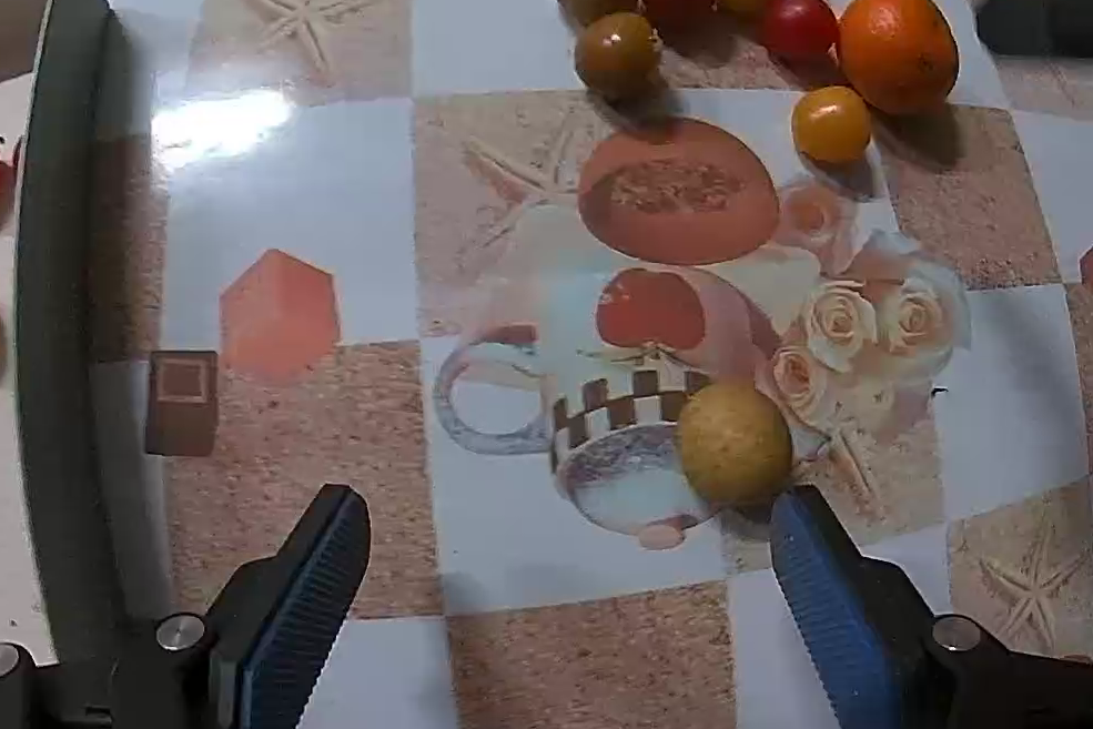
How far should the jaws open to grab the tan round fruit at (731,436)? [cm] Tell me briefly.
To fit around the tan round fruit at (731,436), the fingers should spread 2.4 cm.
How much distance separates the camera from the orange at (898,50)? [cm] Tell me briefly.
The orange at (898,50) has a depth from the camera of 16.1 cm.
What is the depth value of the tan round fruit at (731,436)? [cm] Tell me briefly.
The z-distance from the camera to the tan round fruit at (731,436) is 13.7 cm.
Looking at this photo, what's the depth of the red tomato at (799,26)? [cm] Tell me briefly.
The red tomato at (799,26) lies at roughly 17.1 cm from the camera.
